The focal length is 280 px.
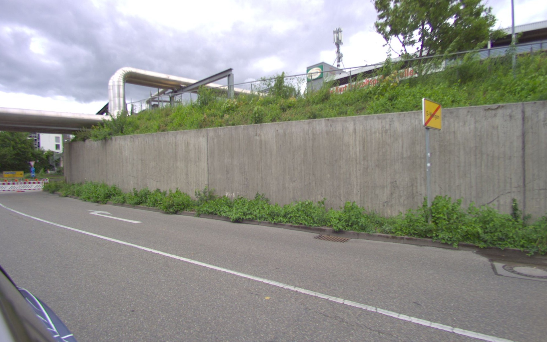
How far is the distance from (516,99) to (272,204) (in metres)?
7.31

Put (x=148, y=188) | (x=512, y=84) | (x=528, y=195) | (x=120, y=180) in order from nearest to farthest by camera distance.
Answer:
(x=528, y=195) → (x=512, y=84) → (x=148, y=188) → (x=120, y=180)

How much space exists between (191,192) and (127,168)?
5962 millimetres

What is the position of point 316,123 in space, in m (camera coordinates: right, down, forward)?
(1.47, -1.41, 8.93)

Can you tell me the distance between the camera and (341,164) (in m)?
8.52

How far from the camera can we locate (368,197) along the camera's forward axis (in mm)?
8051

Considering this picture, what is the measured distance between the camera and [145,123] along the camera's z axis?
18.7 m

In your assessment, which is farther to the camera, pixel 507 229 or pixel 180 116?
pixel 180 116

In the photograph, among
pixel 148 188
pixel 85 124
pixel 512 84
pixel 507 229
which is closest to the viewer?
pixel 507 229

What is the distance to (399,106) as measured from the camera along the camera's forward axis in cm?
838

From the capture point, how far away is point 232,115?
13621mm

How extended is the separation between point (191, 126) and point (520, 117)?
12347 mm

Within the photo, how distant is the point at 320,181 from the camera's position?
351 inches

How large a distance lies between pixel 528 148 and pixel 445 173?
162cm

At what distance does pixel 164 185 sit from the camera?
45.4 ft

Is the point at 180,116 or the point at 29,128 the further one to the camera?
the point at 29,128

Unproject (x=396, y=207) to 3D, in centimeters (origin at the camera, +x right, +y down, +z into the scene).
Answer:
(340, 96, 763)

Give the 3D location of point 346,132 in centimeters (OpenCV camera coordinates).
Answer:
(229, -110, 843)

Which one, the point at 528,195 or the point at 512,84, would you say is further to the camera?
the point at 512,84

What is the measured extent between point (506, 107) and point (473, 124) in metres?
0.67

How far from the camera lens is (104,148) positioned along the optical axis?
1825 centimetres

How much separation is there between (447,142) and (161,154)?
11.9m

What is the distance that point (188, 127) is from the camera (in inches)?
539
